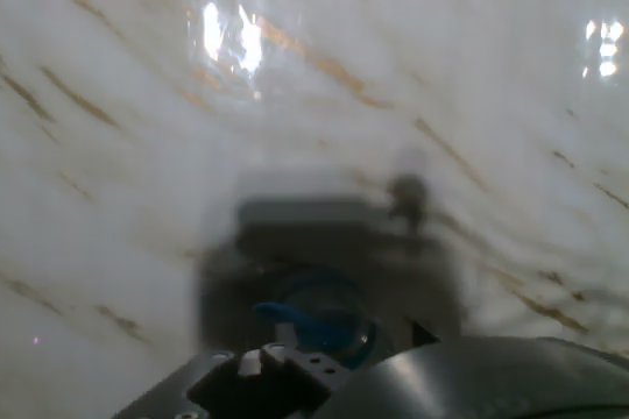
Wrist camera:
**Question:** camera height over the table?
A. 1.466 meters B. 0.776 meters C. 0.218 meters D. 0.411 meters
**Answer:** D

